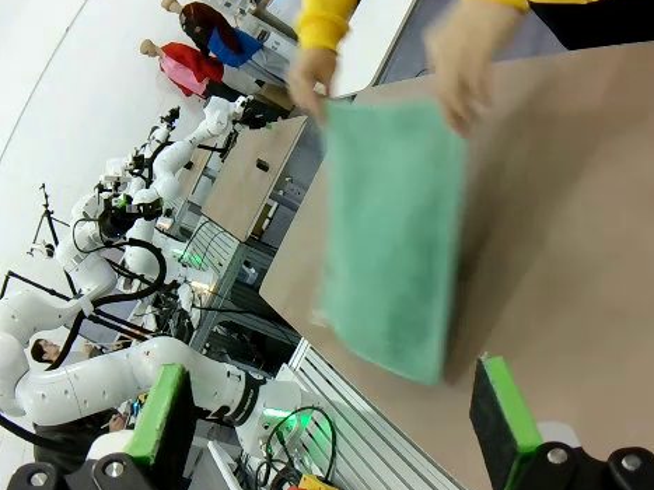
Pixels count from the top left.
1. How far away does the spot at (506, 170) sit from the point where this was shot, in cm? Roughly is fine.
69cm, roughly.
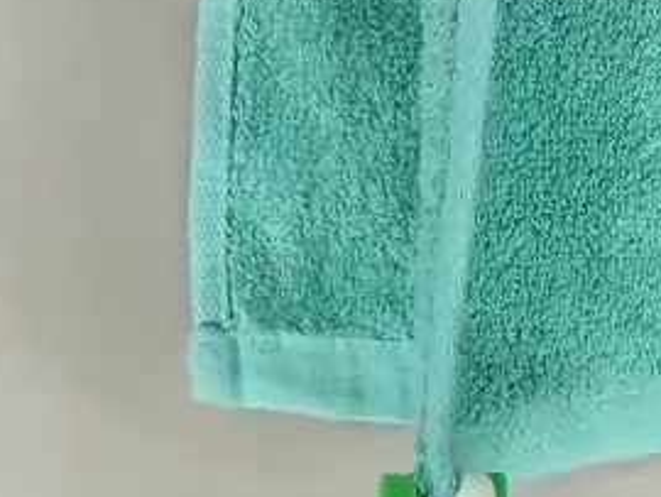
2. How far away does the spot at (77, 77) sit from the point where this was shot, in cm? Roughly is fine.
17cm, roughly.
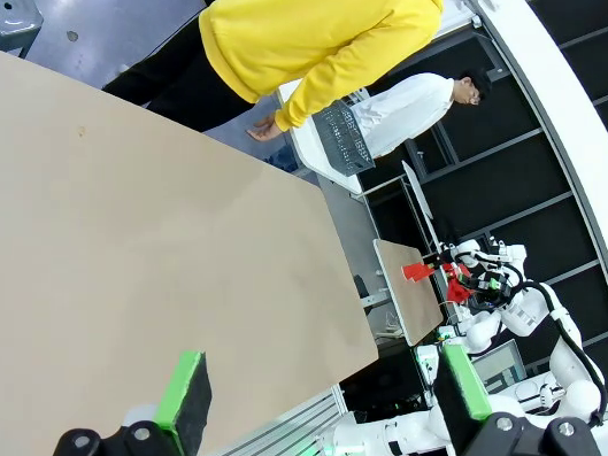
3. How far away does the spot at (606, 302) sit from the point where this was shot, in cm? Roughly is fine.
326cm, roughly.
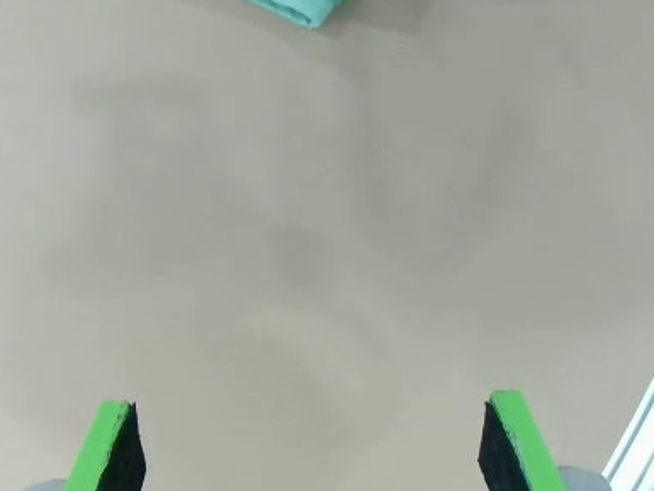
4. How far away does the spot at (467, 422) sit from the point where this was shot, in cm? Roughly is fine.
34cm, roughly.
